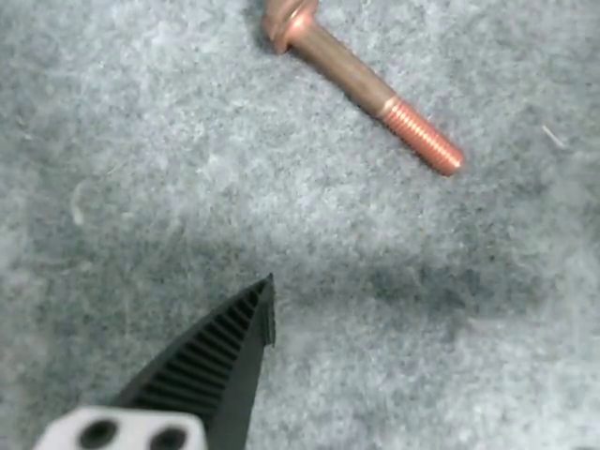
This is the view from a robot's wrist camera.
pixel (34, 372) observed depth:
5.3 in
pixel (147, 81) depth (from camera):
5.4 in
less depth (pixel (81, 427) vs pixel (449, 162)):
Pixel (81, 427)
